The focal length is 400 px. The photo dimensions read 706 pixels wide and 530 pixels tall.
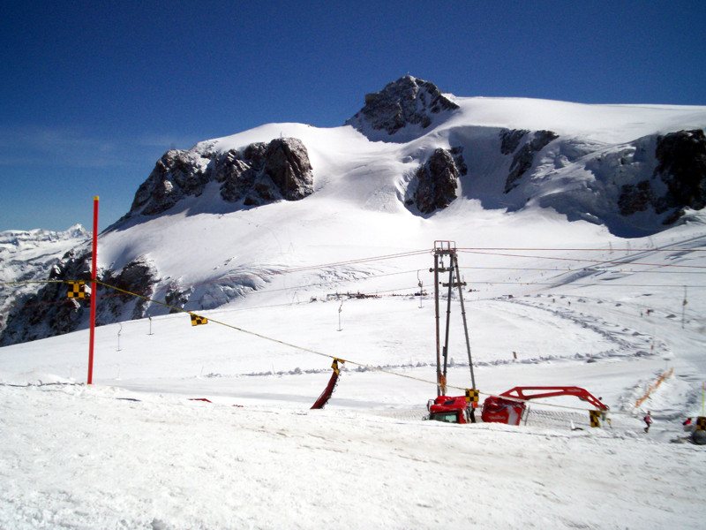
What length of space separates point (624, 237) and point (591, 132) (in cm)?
2914

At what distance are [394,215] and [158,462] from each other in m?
74.2

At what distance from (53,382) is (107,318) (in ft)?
210

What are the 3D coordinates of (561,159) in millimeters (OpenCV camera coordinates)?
(37678, -19038, 72625)

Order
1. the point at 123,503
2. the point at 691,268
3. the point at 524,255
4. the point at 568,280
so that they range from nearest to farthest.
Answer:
the point at 123,503, the point at 691,268, the point at 568,280, the point at 524,255

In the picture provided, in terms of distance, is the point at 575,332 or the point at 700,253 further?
the point at 700,253

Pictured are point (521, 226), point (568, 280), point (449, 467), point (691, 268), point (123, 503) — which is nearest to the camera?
point (123, 503)

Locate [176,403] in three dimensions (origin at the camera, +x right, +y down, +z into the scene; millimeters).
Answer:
(-3804, 2969, 8648)

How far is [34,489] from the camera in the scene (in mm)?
4137

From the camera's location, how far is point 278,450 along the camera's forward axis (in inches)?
240

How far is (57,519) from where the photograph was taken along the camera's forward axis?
367 cm

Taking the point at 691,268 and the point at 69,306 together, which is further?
the point at 69,306

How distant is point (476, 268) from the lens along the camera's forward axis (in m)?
47.6

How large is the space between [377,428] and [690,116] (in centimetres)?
8768

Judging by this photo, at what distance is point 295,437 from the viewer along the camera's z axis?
6.92m

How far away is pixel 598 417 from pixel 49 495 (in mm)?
12589

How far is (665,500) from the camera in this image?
18.3 feet

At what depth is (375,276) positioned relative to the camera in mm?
51688

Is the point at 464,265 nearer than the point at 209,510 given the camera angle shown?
No

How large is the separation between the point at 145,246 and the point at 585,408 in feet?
250

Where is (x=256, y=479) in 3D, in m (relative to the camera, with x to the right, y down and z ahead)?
(-1.19, 2.63, 4.95)

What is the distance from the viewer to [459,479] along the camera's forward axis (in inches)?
223

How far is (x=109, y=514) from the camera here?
12.6 ft
